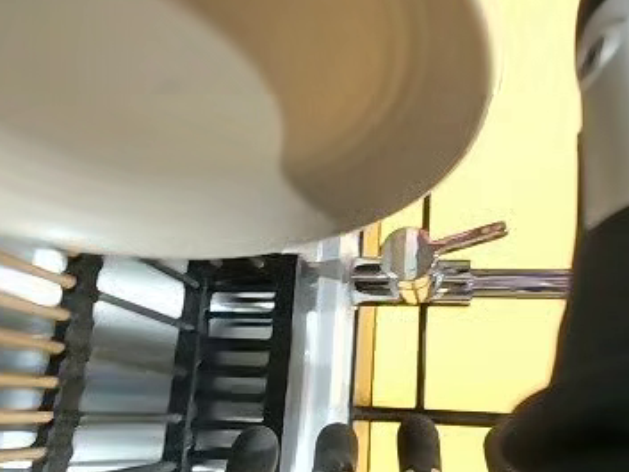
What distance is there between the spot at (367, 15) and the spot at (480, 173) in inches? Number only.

18.6

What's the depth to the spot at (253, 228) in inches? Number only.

10.1

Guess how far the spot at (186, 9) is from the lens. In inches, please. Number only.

5.9

